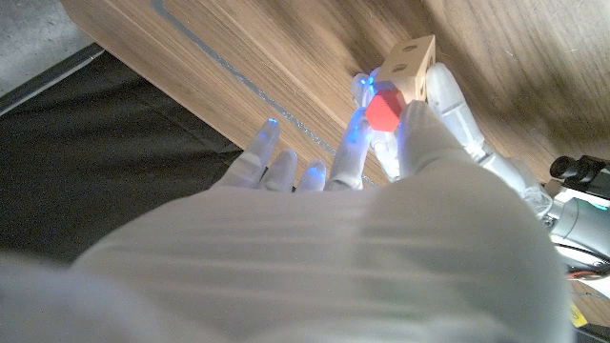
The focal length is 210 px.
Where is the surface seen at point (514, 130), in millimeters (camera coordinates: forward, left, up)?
(272, -263, 58)

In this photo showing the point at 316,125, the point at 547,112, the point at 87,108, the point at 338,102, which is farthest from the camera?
the point at 87,108

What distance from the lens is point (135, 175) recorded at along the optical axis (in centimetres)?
49.7

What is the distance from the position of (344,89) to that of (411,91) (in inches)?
7.44

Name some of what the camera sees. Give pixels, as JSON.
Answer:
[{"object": "small red-headed screw", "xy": [384, 110]}, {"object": "block", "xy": [412, 63]}]

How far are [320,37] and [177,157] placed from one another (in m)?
0.459

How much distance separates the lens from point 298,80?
0.350 m

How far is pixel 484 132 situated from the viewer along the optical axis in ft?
0.951

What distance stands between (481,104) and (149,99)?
68.5 cm

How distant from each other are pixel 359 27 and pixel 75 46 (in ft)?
2.173

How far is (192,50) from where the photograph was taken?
393 millimetres

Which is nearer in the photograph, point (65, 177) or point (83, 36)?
point (65, 177)

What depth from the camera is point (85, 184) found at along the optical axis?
1.483 feet

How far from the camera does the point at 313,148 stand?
0.478 metres

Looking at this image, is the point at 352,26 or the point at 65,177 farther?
the point at 65,177

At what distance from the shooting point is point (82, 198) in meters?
0.446

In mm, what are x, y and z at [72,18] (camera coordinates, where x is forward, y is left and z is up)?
(461, 514, 322)

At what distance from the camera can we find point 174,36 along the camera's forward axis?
1.258 feet
